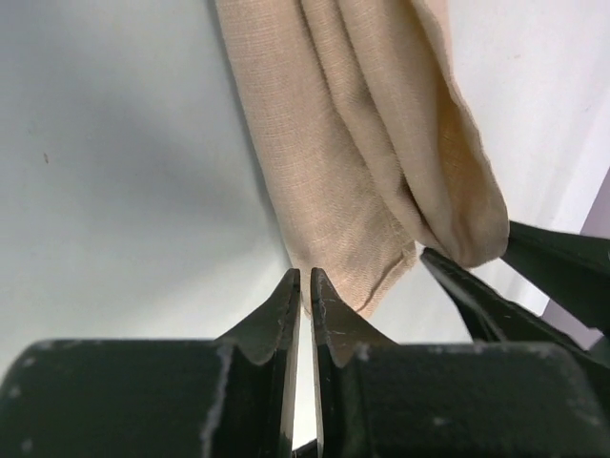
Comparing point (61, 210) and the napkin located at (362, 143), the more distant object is the napkin located at (362, 143).
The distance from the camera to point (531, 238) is 15.7 centimeters.
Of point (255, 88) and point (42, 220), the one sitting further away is point (255, 88).
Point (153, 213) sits 12.7 centimeters from the camera.
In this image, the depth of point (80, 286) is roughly 11.9 centimeters.
